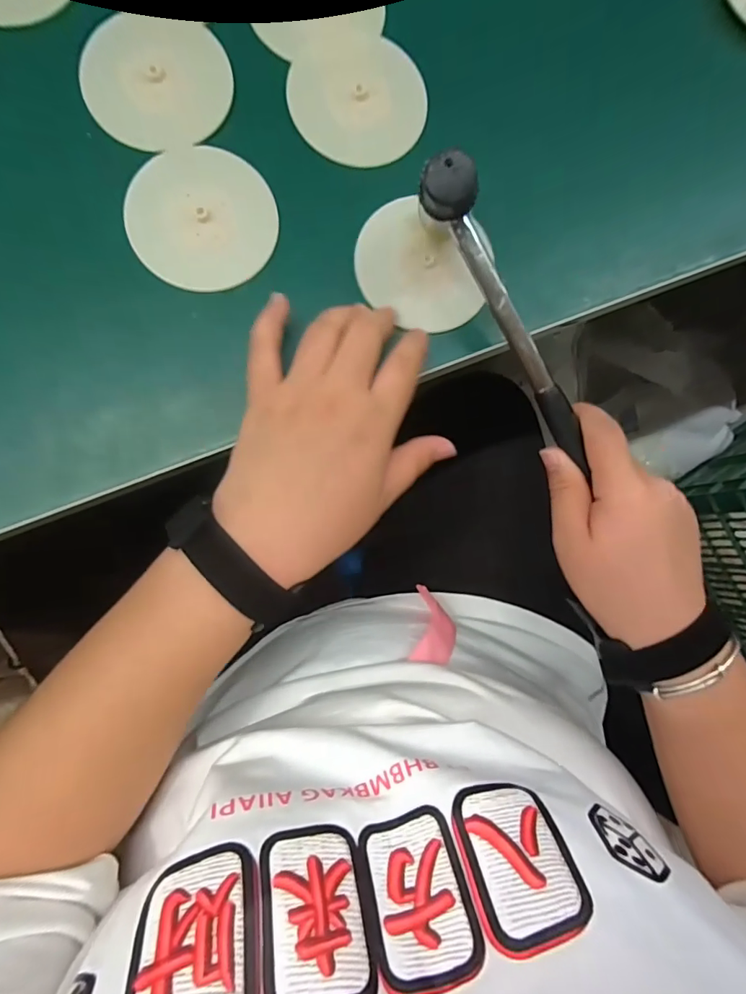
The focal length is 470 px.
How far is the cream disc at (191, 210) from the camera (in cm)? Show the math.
Endpoints: (123, 219), (279, 219)
Actual span: about 9.3 cm
Span in the image = 279 - 123 = 156 px
Distance = focal length * actual span / span in the image = 470 * 9.3 / 156 = 28.0 cm
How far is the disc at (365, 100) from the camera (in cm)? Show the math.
Endpoints: (286, 99), (428, 99)
Actual span: about 8.9 cm
Span in the image = 428 - 286 = 142 px
Distance = focal length * actual span / span in the image = 470 * 8.9 / 142 = 29.5 cm
